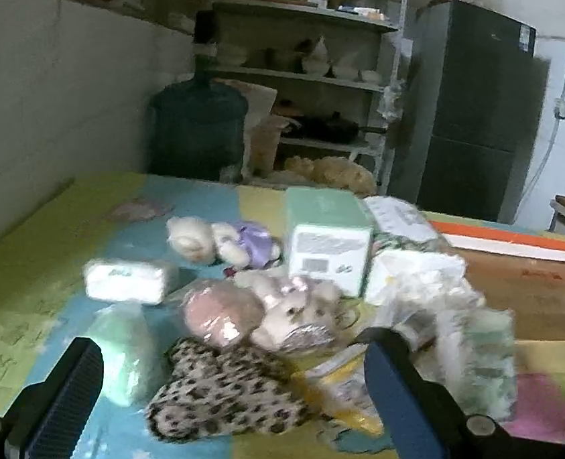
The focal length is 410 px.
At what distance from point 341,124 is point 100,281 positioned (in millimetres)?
2070

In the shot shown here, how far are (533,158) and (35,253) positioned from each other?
2.45 meters

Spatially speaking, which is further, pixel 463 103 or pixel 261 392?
pixel 463 103

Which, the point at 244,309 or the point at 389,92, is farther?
the point at 389,92

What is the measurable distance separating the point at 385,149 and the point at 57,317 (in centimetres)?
229.1

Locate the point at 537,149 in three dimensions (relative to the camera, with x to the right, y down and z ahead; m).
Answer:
(1.480, -0.455, 2.008)

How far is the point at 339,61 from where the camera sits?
2.10 meters

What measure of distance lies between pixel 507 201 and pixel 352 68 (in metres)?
1.19

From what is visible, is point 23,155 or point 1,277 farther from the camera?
point 23,155

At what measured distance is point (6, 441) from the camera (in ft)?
0.19

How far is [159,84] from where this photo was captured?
1106 mm

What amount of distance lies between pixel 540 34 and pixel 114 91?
2378 millimetres

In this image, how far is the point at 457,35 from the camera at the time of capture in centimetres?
173.3

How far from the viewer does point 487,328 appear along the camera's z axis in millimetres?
226

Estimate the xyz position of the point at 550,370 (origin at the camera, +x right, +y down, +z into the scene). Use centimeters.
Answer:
(21.9, 11.0, 26.5)

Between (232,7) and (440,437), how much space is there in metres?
2.18

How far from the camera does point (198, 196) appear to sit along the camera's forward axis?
0.52 meters

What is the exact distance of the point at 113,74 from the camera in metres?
0.68

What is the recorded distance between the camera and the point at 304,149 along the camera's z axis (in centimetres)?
216.8

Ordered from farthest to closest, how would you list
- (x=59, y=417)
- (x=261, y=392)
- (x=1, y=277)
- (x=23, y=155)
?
(x=23, y=155) > (x=1, y=277) > (x=261, y=392) > (x=59, y=417)

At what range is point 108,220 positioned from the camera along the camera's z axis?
1.375 ft

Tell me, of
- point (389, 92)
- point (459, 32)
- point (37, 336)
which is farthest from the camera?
point (389, 92)

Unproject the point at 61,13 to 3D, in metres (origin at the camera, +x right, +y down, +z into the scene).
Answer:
(-0.277, -0.282, 0.421)
